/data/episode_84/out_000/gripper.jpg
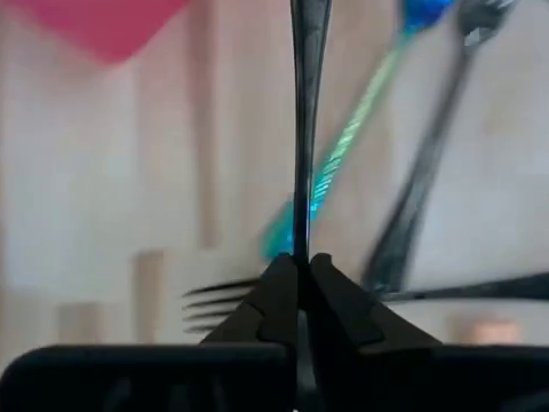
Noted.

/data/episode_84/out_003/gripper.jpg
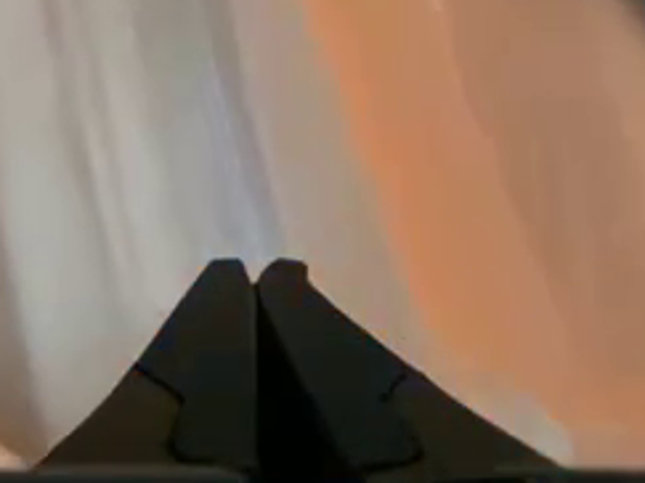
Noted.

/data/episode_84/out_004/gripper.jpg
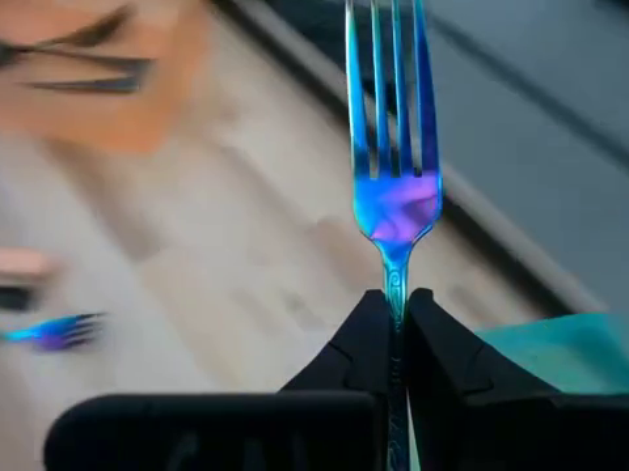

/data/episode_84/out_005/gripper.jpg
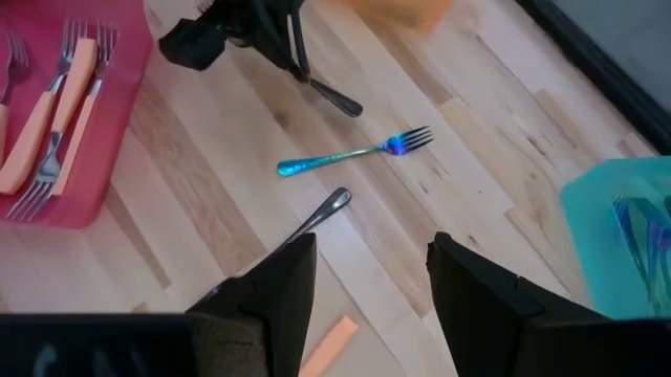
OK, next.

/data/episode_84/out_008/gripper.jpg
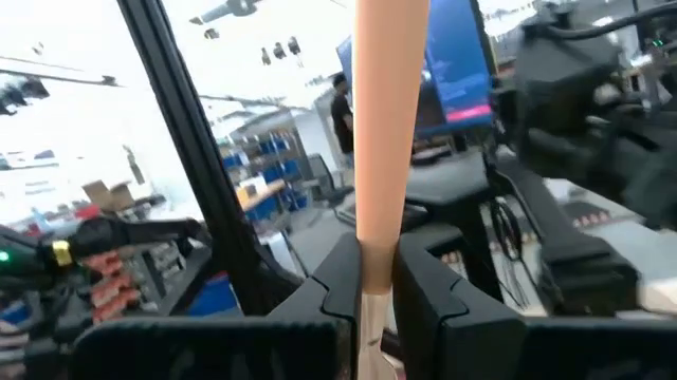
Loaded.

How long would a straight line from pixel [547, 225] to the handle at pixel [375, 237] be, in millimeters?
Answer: 401
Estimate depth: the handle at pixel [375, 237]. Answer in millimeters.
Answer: 91
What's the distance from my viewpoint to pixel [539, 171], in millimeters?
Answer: 304
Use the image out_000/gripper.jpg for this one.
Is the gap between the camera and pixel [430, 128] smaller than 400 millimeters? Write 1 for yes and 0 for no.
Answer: 1
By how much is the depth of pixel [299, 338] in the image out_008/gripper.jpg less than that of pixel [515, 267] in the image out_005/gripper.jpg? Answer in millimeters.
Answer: 336
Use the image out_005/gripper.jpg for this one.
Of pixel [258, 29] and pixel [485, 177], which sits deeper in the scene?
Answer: pixel [485, 177]
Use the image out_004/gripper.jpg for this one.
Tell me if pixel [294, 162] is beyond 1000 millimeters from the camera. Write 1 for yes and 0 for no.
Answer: 0
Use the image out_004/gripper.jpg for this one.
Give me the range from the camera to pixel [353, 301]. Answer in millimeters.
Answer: 334
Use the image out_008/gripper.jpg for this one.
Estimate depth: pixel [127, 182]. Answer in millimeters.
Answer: 3430
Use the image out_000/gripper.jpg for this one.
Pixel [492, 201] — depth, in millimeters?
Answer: 189
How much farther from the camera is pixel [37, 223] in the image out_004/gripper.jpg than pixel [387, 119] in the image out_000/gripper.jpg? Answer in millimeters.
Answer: 159
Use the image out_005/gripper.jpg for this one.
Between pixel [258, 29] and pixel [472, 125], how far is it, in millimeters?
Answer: 274
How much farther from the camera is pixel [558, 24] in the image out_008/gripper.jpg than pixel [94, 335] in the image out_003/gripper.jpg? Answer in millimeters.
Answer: 105
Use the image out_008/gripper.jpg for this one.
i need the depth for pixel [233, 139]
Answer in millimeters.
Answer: 4927
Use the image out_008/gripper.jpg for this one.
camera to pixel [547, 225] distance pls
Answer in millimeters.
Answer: 411
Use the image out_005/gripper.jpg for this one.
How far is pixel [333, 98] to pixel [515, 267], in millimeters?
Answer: 280
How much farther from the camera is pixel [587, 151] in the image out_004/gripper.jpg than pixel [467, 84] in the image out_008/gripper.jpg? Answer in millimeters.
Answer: 755
